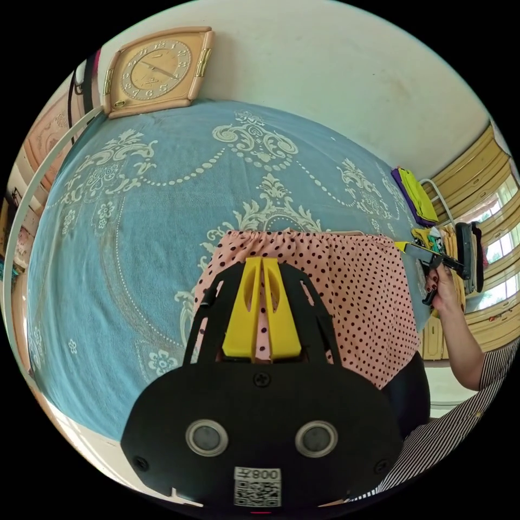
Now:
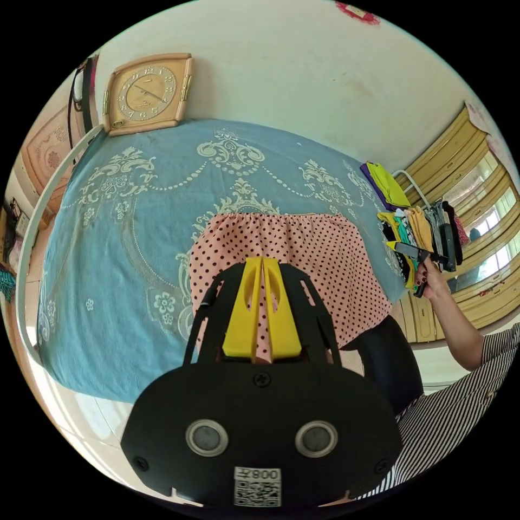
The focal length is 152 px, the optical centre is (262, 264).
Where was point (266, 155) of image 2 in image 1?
[299, 147]
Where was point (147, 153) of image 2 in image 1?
[147, 136]
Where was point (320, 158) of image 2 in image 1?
[355, 158]
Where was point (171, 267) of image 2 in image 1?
[169, 313]
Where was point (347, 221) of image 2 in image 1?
[390, 243]
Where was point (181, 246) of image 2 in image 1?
[182, 278]
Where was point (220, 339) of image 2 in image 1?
on the gripper
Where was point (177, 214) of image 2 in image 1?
[179, 225]
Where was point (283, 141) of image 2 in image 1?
[315, 133]
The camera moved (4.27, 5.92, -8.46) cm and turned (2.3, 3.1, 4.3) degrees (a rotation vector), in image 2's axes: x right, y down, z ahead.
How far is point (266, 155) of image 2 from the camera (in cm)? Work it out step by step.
Same point in image 1: (299, 147)
Lens distortion: too large to triangulate
Estimated depth ≈ 41.0 cm
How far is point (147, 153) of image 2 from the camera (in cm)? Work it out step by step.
Same point in image 1: (147, 136)
Lens distortion: too large to triangulate
Estimated depth ≈ 27.6 cm
